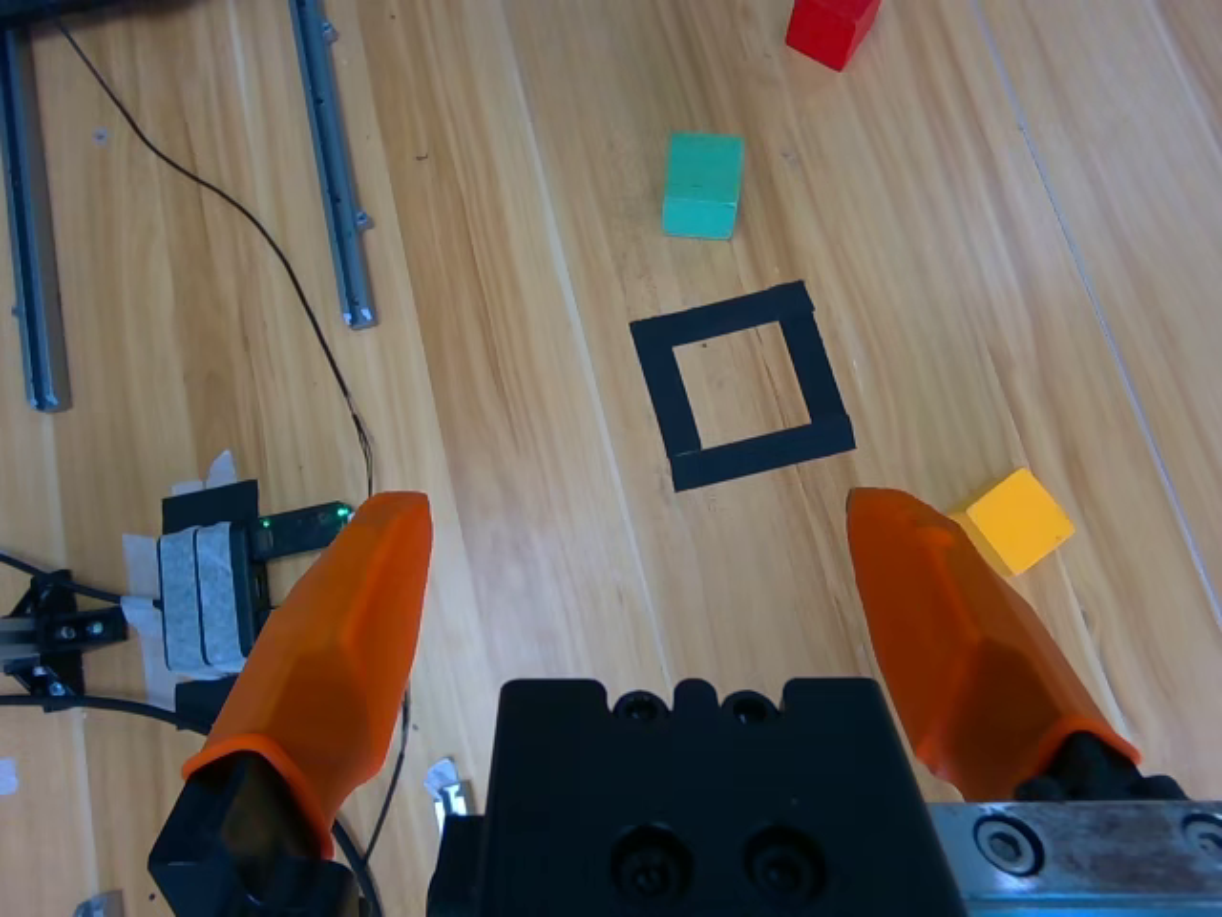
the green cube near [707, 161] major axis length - 2.2 in
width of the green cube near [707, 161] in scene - 1.5 in
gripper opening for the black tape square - 3.9 in
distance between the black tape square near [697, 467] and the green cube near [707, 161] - 6.5 in
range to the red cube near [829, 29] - 16.9 in
